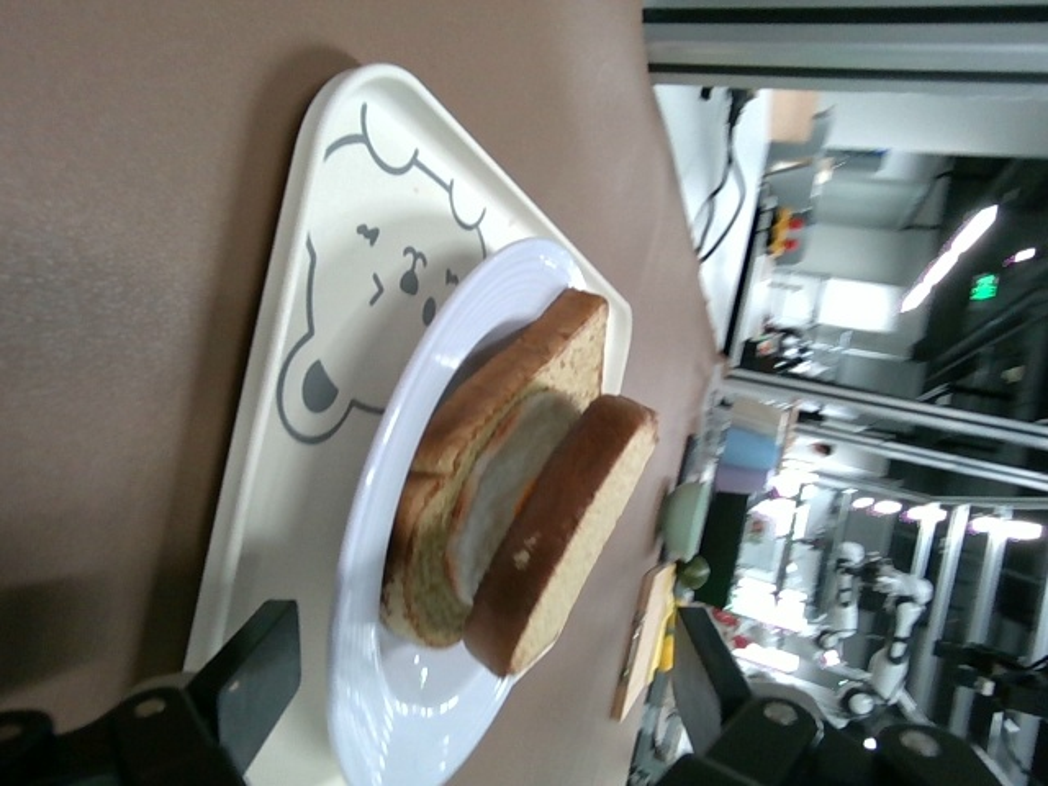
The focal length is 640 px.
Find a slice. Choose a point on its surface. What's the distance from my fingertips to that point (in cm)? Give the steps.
Where the fingertips would meet: at (489, 640), depth ≈ 16.4 cm
Slice: at (551, 547), depth ≈ 19.3 cm
Forward = object depth − fingertip depth = 19.3 − 16.4 = 2.9 cm
Right of the fingertips ≈ 1.7 cm
Down from the fingertips ≈ -1.8 cm
Distance = √(forward² + right² + down²) = √(2.9² + 1.7² + (-1.8)²) = 3.8 cm
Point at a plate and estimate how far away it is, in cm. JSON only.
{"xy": [410, 711], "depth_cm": 24.8}
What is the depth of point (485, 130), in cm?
25.8
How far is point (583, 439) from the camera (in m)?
0.205
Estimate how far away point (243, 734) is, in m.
0.121
